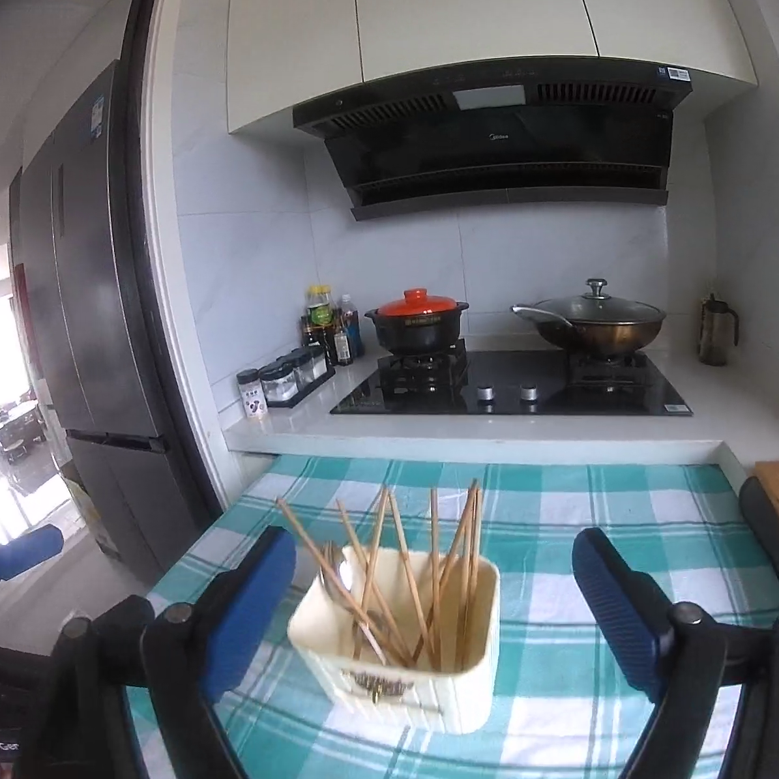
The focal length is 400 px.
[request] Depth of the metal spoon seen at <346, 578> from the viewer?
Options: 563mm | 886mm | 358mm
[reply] 358mm
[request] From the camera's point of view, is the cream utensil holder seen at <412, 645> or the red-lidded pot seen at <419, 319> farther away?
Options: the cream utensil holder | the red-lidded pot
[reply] the red-lidded pot
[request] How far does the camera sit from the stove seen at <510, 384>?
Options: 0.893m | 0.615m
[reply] 0.893m
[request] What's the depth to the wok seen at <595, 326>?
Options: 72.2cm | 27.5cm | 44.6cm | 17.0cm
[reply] 72.2cm
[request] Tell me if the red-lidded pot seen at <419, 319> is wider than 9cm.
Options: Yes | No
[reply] Yes
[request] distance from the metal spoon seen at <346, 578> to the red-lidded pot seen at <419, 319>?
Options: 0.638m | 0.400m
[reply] 0.638m
